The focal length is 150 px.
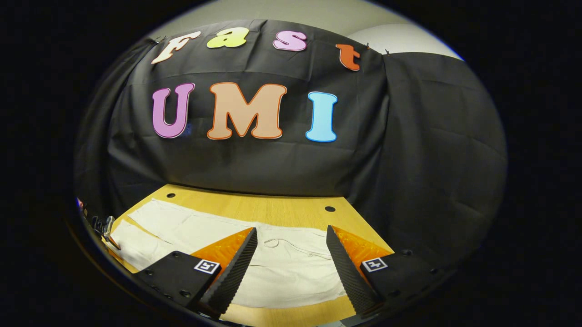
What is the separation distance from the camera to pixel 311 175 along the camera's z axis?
0.86 meters

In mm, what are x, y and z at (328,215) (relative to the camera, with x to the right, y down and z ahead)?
(191, 279, 697)

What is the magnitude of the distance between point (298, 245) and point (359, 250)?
0.45m

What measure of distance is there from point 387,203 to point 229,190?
1085mm

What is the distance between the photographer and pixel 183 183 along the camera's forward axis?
2.576ft

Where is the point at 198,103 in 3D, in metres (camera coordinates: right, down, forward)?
(-0.503, -0.390, 0.605)

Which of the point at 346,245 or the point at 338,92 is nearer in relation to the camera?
the point at 346,245

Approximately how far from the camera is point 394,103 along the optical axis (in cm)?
81.3

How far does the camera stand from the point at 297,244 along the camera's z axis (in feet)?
1.55

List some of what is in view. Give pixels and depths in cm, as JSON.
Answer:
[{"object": "drawstring", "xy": [291, 245], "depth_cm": 46.2}, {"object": "table", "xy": [273, 208], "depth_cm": 72.6}, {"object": "trousers", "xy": [281, 272], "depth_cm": 32.7}]

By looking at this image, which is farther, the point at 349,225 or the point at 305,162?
the point at 305,162

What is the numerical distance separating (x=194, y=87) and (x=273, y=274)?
102.8 centimetres

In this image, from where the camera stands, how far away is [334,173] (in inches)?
35.66

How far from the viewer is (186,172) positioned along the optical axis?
74.1 centimetres

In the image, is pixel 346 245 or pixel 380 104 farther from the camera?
pixel 380 104

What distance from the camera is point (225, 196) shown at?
2.617ft

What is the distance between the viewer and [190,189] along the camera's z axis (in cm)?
79.5

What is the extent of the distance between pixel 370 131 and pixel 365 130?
0.07m
